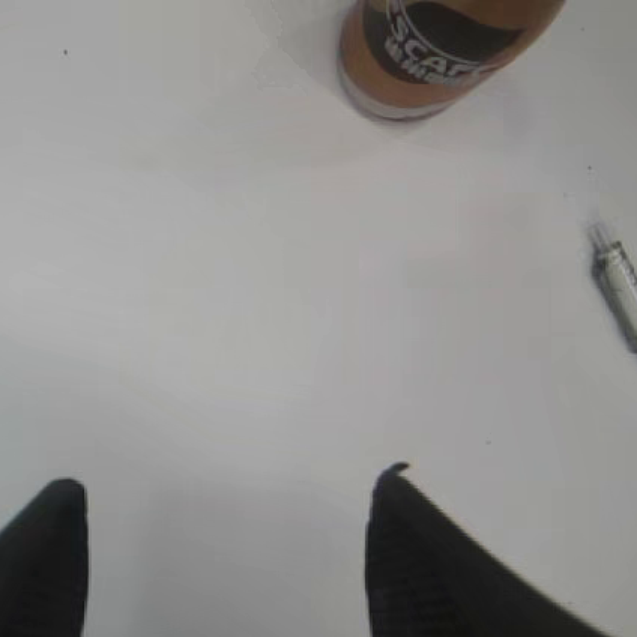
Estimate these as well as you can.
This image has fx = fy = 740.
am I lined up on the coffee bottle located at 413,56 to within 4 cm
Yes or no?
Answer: No
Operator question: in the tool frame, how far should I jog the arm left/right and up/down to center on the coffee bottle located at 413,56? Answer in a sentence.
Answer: Shift 6.6 cm to the right and 7.1 cm up.
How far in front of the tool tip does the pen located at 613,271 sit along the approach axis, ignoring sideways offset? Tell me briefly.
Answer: About 21.3 cm along the axis.
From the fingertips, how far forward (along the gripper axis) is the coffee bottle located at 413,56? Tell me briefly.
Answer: 17.7 cm along the approach axis.
